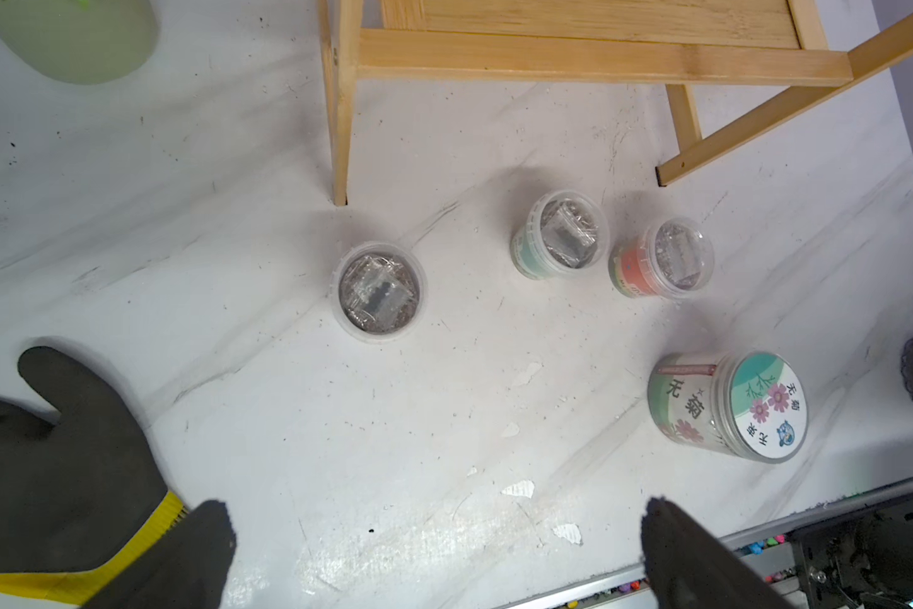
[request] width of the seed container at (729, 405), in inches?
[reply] ~3.1in.
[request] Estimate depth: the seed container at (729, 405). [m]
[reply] ~0.329m.
